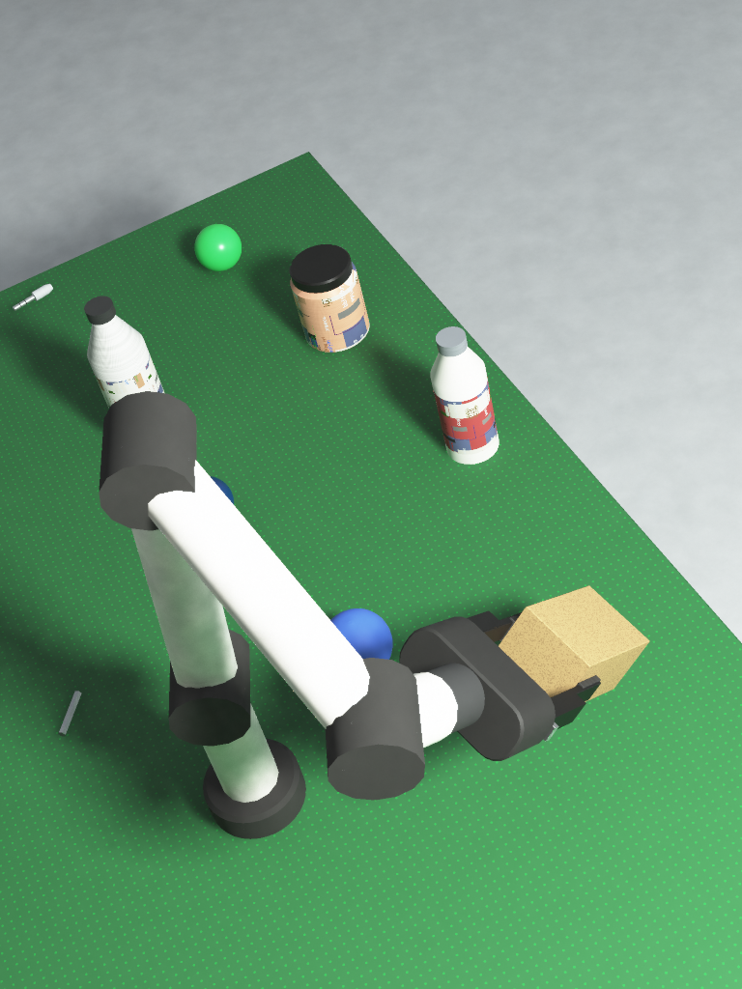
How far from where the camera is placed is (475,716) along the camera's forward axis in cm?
123.4

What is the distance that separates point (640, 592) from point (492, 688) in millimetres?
387

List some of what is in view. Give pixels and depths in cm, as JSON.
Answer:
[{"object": "plug", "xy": [35, 296], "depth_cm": 204.8}, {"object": "jar", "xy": [328, 298], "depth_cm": 182.6}]

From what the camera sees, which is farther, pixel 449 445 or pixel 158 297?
pixel 158 297

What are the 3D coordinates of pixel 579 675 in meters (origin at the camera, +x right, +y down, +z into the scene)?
(0.167, 0.145, 1.335)

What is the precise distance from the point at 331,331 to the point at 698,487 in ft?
2.834

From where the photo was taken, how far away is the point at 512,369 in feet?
9.058

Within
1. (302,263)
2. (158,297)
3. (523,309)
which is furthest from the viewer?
(523,309)

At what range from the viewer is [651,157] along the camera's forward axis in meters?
3.067

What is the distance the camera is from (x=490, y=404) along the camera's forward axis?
169.9 centimetres

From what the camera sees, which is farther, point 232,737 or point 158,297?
point 158,297

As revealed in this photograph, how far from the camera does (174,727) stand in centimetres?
135.8

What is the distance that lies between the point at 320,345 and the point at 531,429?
0.914 ft

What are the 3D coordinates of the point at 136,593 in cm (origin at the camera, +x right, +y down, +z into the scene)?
(-23.9, 10.1, 170.2)

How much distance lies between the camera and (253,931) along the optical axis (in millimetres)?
1418

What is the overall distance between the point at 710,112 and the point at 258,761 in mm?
2072

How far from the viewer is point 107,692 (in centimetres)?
162.2

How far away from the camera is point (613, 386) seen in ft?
8.826
